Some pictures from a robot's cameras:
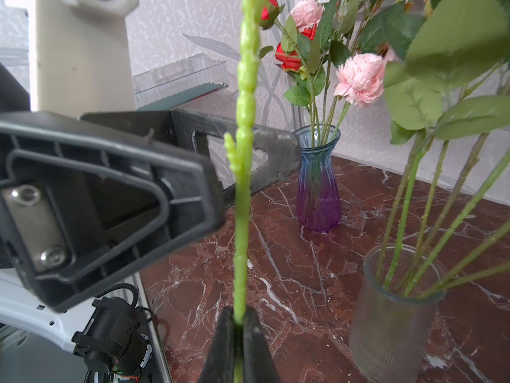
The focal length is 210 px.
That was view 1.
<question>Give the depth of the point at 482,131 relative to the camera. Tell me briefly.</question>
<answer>The depth of the point at 482,131 is 18.1 centimeters.</answer>
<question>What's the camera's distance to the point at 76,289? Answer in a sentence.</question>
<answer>The picture puts the point at 76,289 at a depth of 6.7 centimeters.</answer>
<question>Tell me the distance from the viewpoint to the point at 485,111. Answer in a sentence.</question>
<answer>The picture puts the point at 485,111 at a depth of 17.3 centimeters.</answer>
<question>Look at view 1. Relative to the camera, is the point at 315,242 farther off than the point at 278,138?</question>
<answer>yes</answer>
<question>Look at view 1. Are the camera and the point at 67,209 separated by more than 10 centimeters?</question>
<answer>no</answer>
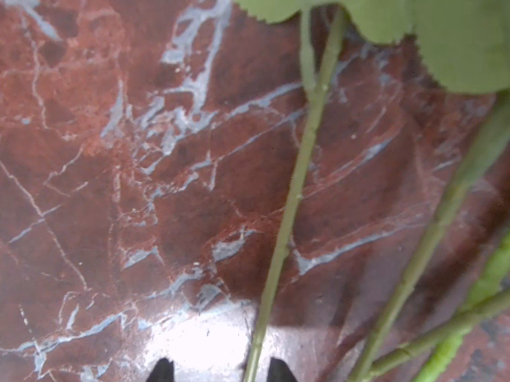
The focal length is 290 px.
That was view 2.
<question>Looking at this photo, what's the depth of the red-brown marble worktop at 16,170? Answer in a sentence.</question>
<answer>The scene depth at the red-brown marble worktop at 16,170 is 10.1 centimeters.</answer>
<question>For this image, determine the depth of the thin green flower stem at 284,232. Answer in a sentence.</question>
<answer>The distance between the lens and the thin green flower stem at 284,232 is 10.4 centimeters.</answer>
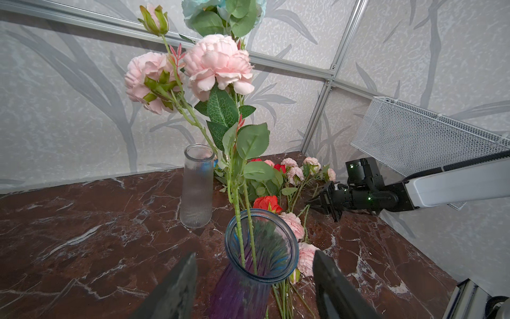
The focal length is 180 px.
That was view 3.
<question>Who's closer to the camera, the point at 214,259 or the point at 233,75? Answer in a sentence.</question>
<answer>Of the point at 214,259 and the point at 233,75, the one in front from the camera's view is the point at 233,75.</answer>
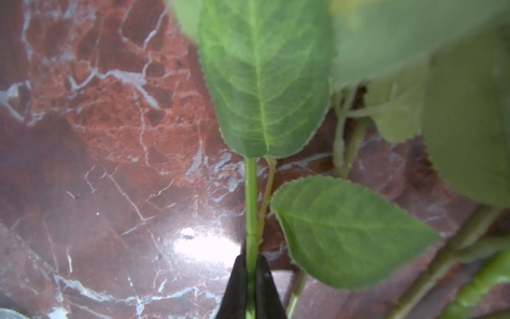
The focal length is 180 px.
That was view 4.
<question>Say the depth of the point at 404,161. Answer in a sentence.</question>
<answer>The distance between the lens and the point at 404,161 is 7.5 centimeters.</answer>
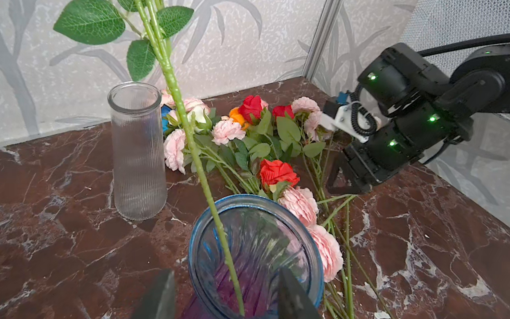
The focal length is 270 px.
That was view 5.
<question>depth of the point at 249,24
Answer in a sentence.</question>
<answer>From where the picture was taken, the point at 249,24 is about 70.7 centimeters away.</answer>
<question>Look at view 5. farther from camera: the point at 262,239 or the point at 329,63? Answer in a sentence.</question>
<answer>Ranking the point at 262,239 and the point at 329,63 by depth, the farther comes out as the point at 329,63.</answer>
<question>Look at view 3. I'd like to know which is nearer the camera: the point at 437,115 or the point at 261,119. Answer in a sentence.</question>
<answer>Looking at the point at 437,115 and the point at 261,119, the camera sits closer to the point at 437,115.</answer>
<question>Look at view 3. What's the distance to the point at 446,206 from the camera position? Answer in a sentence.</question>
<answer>From where the picture was taken, the point at 446,206 is about 57.8 centimeters away.</answer>
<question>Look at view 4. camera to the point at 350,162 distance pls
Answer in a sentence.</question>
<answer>The picture puts the point at 350,162 at a depth of 7.8 centimeters.</answer>
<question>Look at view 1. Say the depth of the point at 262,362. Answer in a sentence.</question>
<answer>The point at 262,362 has a depth from the camera of 6.4 centimeters.</answer>
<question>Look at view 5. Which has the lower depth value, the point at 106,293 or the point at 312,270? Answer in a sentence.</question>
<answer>Of the point at 106,293 and the point at 312,270, nearest the camera position is the point at 312,270.</answer>
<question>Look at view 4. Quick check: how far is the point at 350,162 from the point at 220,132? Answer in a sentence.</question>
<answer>Between the point at 350,162 and the point at 220,132, the distance is 6.0 centimeters.</answer>
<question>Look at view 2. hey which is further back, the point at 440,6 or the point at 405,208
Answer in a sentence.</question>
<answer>Checking the point at 440,6 against the point at 405,208, the farther from the camera turns out to be the point at 405,208.</answer>
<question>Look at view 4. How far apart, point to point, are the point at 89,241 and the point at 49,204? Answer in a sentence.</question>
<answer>The distance from the point at 89,241 to the point at 49,204 is 3.5 centimeters.</answer>
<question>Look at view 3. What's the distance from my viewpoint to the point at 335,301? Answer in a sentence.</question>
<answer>The camera sees the point at 335,301 at a depth of 6.8 centimeters.</answer>
